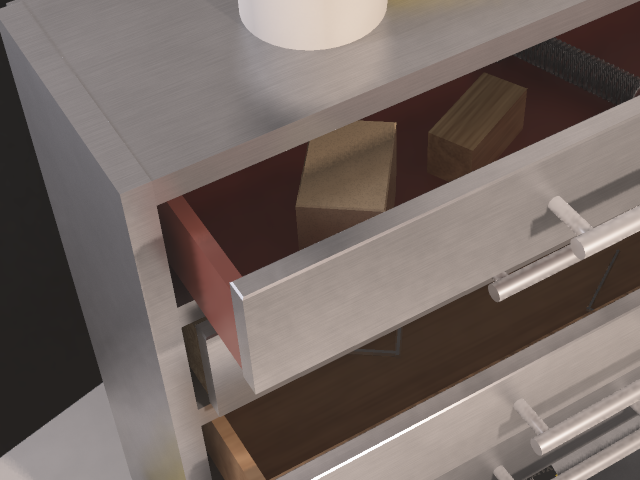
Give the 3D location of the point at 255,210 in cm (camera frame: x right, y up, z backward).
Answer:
(-3.4, 1.6, -62.3)

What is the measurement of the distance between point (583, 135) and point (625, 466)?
430mm

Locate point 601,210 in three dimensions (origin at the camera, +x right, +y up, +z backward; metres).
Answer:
(0.143, 0.015, -0.600)

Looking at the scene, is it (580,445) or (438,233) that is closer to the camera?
(438,233)

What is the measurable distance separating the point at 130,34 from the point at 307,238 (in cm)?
13.8

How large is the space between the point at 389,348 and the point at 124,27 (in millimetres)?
290

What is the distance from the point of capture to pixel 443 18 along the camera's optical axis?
59.3 cm

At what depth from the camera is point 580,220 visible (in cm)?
55.8

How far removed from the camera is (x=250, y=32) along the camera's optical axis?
59.2 cm

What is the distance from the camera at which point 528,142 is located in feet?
2.134

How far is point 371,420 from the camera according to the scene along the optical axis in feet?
2.417

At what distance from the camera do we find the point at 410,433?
0.656m

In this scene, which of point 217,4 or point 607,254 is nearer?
point 217,4

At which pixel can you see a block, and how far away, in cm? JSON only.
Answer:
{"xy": [476, 128], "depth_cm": 61.7}

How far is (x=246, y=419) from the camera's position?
29.18 inches

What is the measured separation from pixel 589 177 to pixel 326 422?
252 millimetres

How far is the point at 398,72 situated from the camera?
1.853 feet

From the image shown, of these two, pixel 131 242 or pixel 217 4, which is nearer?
pixel 131 242
